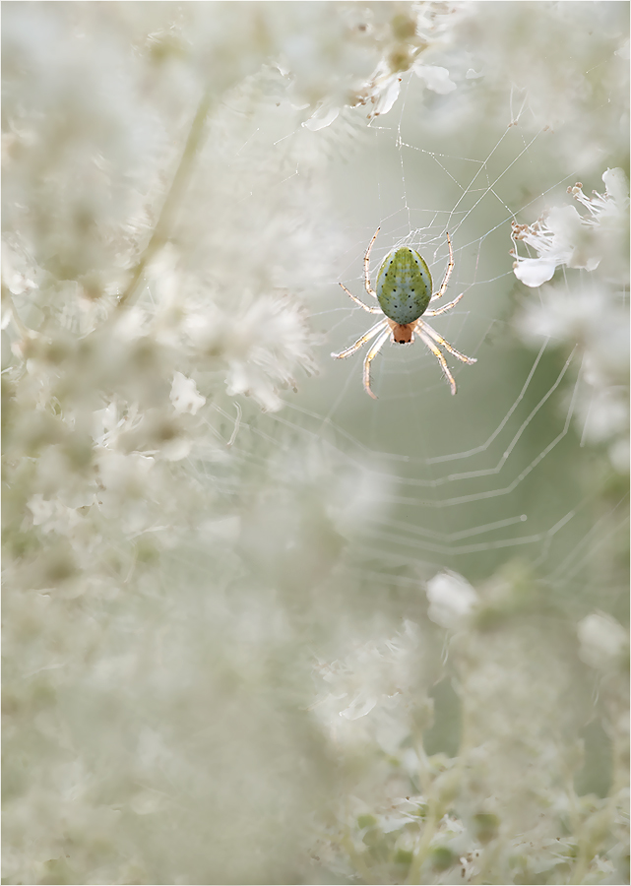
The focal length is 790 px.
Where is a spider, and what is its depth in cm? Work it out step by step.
Position in the image: (404, 308)
Edges: (376, 397), (404, 247)
Span in pixels = √((404 − 376)² + (397 − 247)²) = 153 px
True span ≈ 1.2 cm
Distance from the camera = focal length × true span / span in pixels = 790 × 1.2 / 153 = 6.2 cm
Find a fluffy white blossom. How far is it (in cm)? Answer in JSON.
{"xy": [573, 232], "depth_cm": 4.5}
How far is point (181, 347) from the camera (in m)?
0.04
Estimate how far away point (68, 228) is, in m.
0.03
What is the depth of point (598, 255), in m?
0.04
